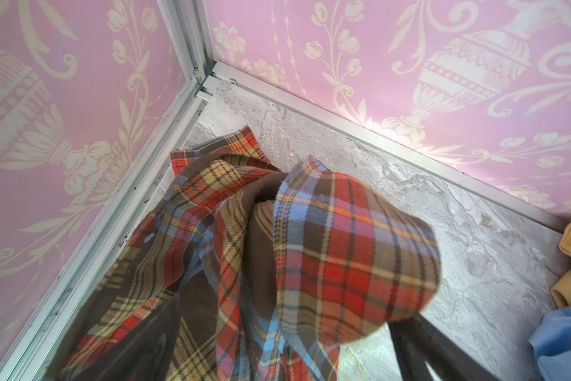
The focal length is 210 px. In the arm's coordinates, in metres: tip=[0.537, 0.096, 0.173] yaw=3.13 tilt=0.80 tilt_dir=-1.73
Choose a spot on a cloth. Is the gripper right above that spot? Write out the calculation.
Cloth: pixel (259, 292)
Where the gripper would land: (276, 303)
Gap right in the picture ≈ -0.009 m
Gap up in the picture ≈ 0.005 m
Picture right, in the arm's axes = (cos(yaw), sin(yaw)) = (cos(3.13), sin(3.13)) = (-1.000, 0.012)
Picture up, in the arm's axes = (-sin(yaw), cos(yaw)) = (-0.012, -1.000)
Move = gap right × picture right + gap up × picture up = -0.009 × (-1.000, 0.012) + 0.005 × (-0.012, -1.000) = (0.009, -0.005) m
Goal = tip + move = (0.537, 0.096) + (0.009, -0.005) = (0.546, 0.091) m
Distance to move = √(0.009² + (-0.005)²) = 0.010 m
Lined up (within 0.02 m)? 0.010 < 0.02, so yes
